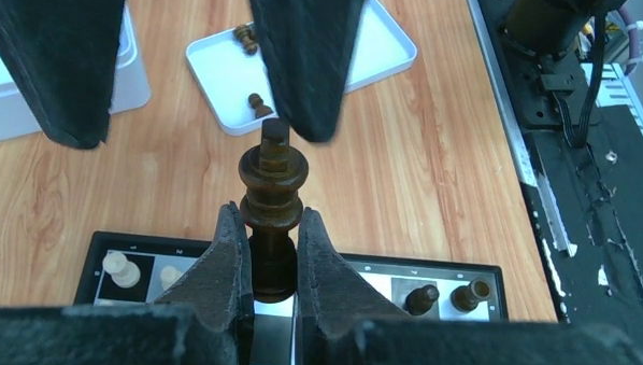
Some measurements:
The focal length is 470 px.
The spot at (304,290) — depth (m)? 0.086 m
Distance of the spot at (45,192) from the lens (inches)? 13.2 in
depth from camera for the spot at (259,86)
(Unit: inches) 15.6 in
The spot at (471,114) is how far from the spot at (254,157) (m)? 0.339 m
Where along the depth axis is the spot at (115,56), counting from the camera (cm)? 10.4 cm
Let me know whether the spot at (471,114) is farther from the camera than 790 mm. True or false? False
